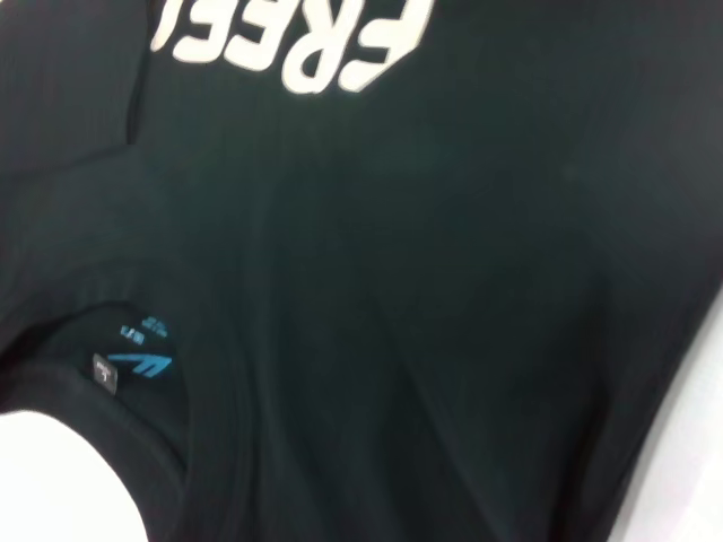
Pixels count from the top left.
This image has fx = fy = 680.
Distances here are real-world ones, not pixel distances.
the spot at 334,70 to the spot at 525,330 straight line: 15.2 cm.
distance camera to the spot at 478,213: 25.4 cm.
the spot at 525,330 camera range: 23.2 cm.
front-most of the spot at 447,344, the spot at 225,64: The spot at 447,344.
